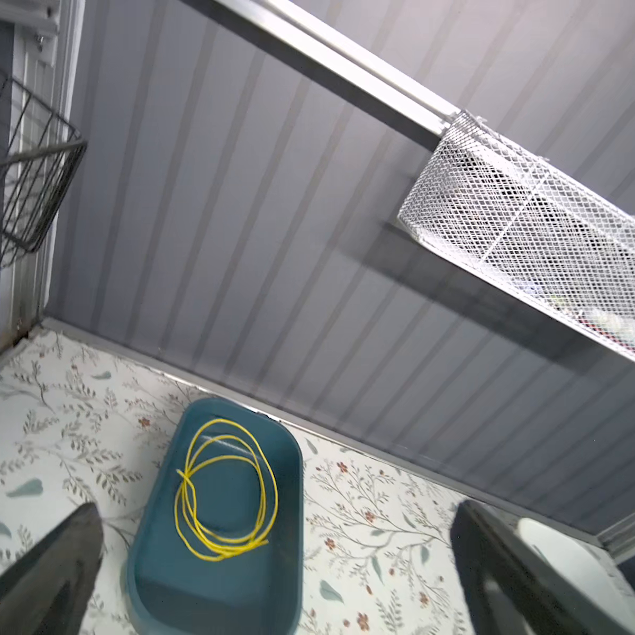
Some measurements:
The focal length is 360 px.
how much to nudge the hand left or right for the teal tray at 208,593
6.6 cm left.
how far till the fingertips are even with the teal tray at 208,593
14.3 cm.
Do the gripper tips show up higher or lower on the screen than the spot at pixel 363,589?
Higher.
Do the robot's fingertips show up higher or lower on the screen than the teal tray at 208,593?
Higher.
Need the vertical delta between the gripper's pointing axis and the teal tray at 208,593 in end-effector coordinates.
30.4 cm down.
